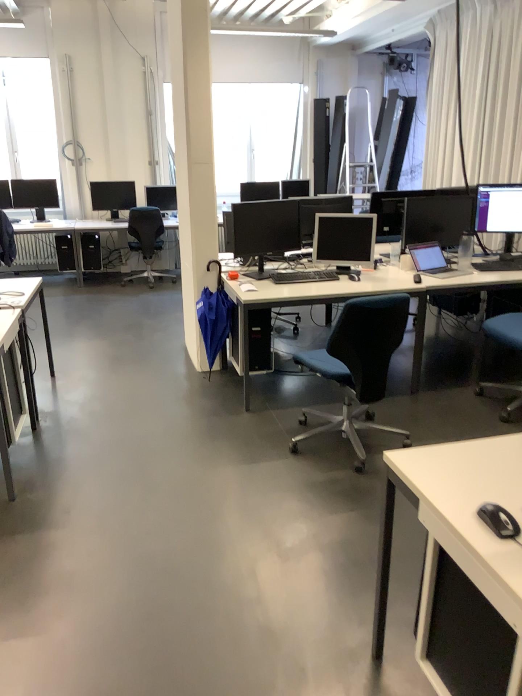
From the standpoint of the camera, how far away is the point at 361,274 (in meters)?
3.96

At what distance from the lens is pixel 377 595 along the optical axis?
1858 mm

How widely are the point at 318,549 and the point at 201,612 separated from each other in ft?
1.82

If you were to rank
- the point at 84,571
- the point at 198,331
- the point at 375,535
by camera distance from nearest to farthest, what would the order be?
the point at 84,571
the point at 375,535
the point at 198,331

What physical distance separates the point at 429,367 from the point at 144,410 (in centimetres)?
210

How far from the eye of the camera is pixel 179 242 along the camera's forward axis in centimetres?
409

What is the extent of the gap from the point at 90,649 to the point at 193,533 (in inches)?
26.3

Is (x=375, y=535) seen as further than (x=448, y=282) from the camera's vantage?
No

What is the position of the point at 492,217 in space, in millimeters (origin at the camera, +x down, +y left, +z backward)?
(-940, -1777, -4418)

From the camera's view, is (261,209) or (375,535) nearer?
(375,535)

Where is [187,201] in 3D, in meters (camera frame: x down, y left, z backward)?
(-0.94, 0.49, -3.92)

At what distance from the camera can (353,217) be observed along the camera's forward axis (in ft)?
13.2

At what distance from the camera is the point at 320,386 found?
3.92 metres

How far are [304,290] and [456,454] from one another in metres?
2.05

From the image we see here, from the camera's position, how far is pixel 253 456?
10.2 ft

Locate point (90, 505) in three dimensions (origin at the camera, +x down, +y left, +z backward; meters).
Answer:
(0.76, 0.78, -2.65)

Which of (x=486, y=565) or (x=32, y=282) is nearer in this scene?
(x=486, y=565)

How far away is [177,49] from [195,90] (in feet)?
0.89

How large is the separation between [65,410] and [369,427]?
190 cm

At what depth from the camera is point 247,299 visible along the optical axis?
354cm

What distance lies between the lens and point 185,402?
12.4 ft

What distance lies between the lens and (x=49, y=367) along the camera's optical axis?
14.0 ft

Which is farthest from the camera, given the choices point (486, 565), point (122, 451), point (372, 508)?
point (122, 451)
